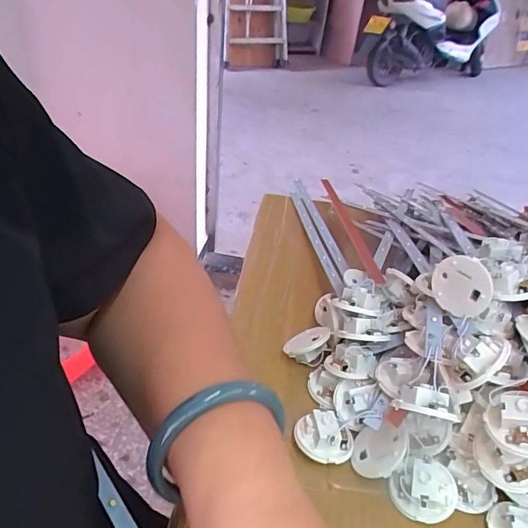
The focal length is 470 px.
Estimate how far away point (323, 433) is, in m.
0.29
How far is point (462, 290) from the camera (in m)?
0.29
